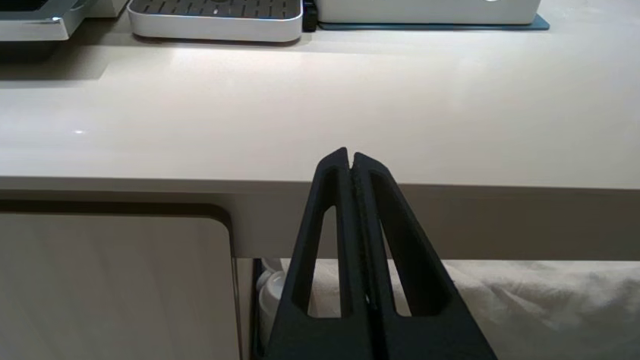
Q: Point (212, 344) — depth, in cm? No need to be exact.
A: 53cm
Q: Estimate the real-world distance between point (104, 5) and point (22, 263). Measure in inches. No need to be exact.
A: 12in
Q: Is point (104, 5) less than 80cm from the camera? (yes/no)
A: yes
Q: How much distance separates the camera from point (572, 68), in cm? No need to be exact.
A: 56cm
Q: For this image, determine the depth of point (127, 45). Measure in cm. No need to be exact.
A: 53cm
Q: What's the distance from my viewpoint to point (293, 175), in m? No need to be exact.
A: 0.39m
